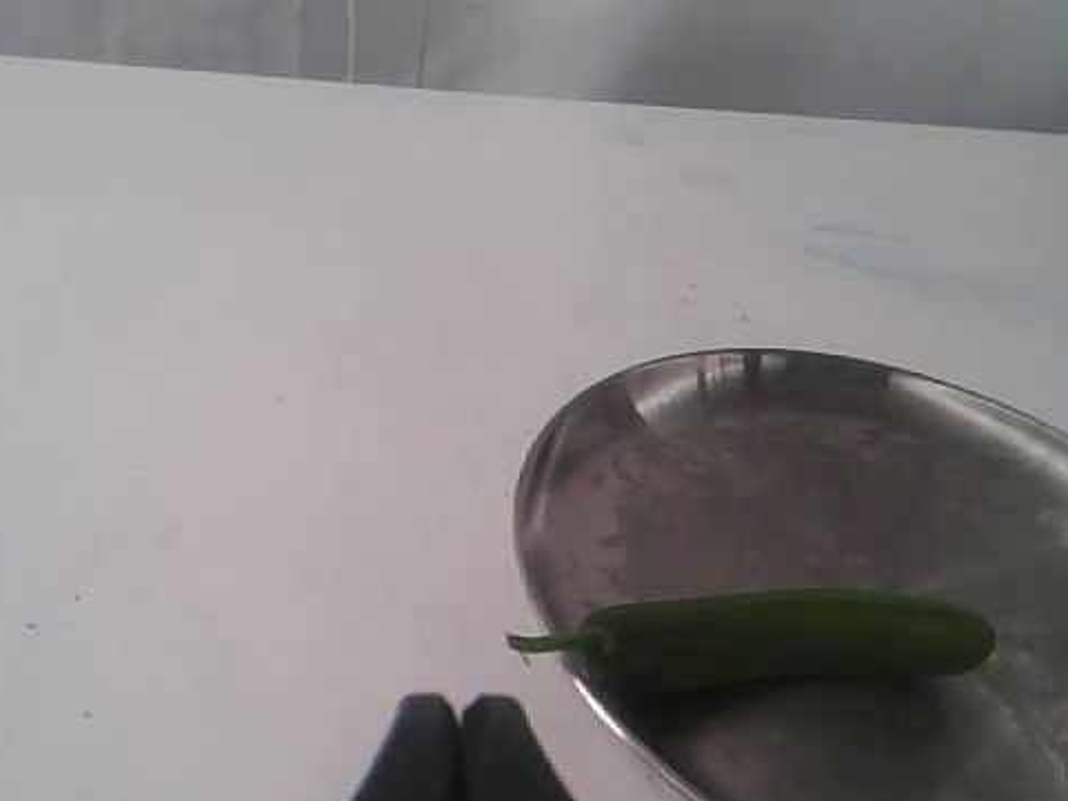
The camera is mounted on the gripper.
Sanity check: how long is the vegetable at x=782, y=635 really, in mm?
It comes to about 125 mm.

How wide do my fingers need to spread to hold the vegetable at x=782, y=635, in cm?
It's about 2.4 cm across.

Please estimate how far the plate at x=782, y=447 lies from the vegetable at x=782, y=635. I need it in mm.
About 132 mm.

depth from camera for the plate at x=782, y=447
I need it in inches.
The depth is 16.4 in.

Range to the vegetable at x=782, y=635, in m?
Looks like 0.302 m.

